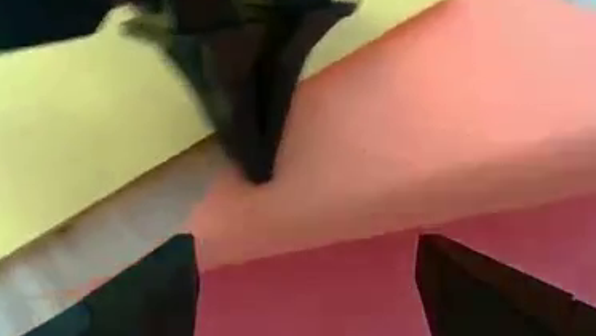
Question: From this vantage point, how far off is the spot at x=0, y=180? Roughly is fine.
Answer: 19 cm

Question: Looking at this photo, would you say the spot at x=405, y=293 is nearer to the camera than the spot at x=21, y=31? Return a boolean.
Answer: False

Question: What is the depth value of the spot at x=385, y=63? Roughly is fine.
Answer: 25 cm

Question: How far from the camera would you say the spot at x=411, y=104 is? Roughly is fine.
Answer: 23 cm

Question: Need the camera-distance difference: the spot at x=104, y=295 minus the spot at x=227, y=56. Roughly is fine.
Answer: -10 cm

